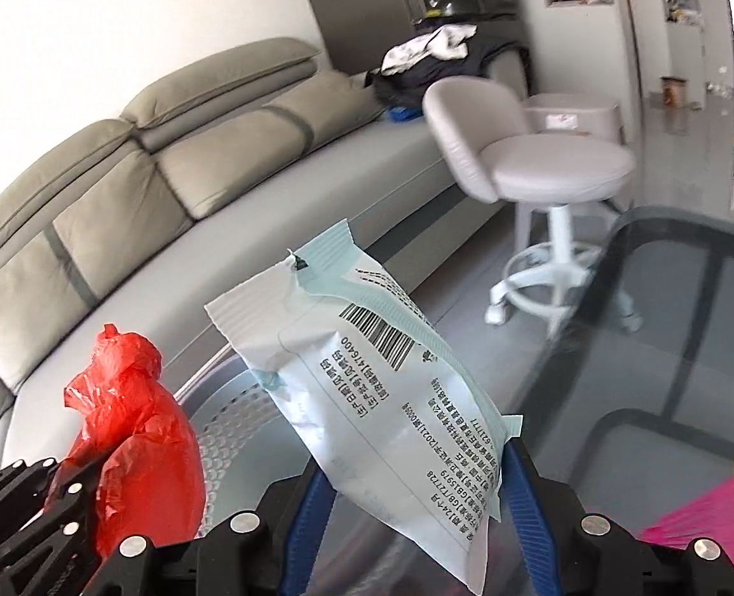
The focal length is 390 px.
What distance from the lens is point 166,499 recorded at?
0.124m

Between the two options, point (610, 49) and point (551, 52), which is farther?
point (551, 52)

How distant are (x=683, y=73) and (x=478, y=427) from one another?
161.73 inches

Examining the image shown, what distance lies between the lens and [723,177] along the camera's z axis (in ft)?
4.349

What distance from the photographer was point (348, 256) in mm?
110

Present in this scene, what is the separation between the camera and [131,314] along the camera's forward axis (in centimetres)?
61.4

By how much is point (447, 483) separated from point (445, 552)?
0.071ft

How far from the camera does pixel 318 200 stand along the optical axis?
669mm

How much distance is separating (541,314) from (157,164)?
1135 mm

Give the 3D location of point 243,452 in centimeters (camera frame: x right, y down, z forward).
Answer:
(-14.1, 16.4, 39.5)

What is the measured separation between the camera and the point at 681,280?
0.998ft

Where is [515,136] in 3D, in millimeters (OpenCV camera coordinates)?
(325, -385, 803)

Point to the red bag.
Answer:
(132, 427)

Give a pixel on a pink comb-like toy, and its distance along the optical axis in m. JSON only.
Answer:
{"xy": [710, 510], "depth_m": 0.116}

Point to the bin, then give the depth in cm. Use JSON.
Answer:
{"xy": [233, 427], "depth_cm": 38.7}

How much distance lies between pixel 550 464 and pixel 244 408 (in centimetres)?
30.6

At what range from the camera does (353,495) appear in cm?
9.2

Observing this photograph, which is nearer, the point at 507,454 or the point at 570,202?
the point at 507,454

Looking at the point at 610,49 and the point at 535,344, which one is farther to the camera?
the point at 610,49

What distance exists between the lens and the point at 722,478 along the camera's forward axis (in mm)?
152
